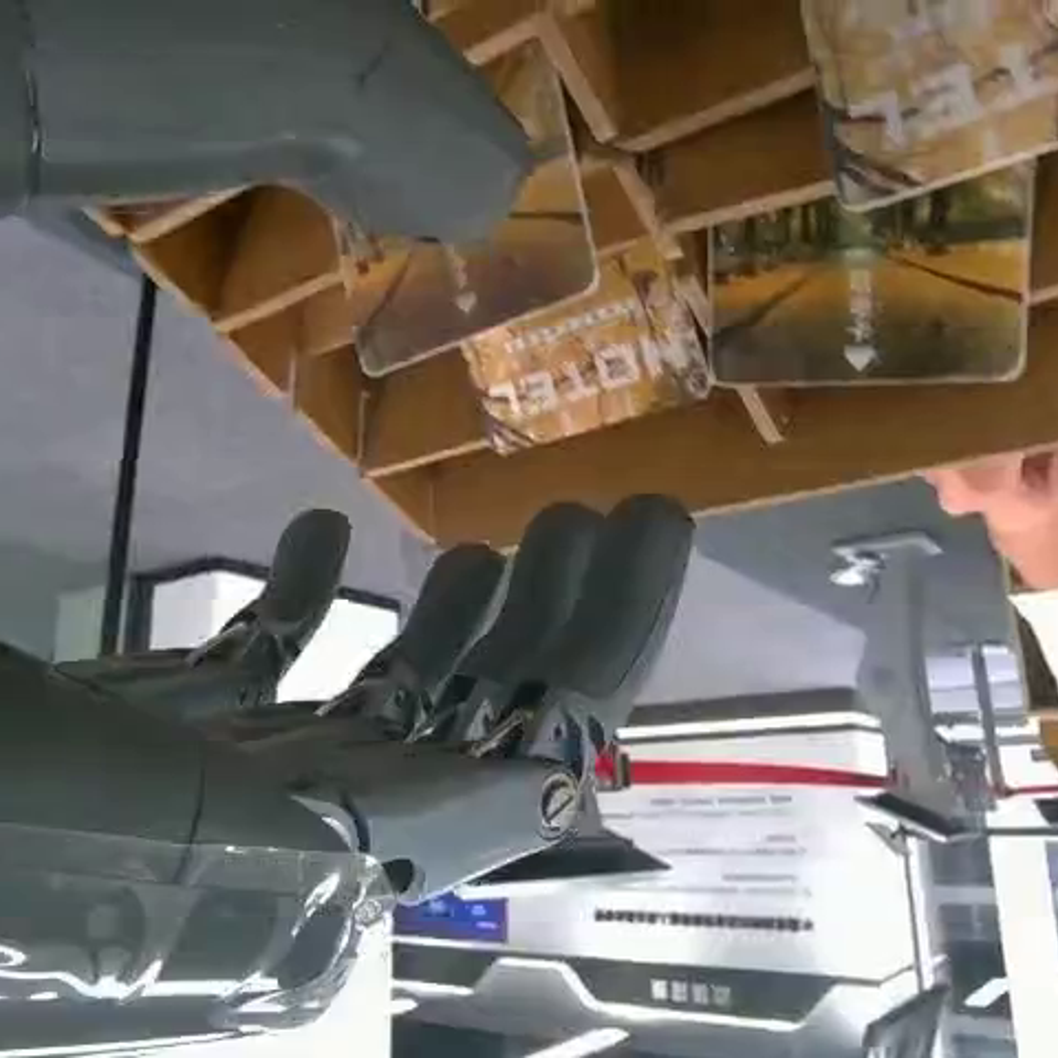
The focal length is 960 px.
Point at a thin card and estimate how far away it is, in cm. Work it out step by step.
Location: (867, 298)
Endpoints: (712, 280), (1028, 272)
Span in pixels = sqrt((1028 - 712)^2 + (280 - 272)^2) = 316 px
True span ≈ 5.7 cm
Distance = focal length * true span / span in pixels = 960 * 5.7 / 316 = 17.3 cm
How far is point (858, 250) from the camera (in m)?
0.180
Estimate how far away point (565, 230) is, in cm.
16.9
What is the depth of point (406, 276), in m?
0.186
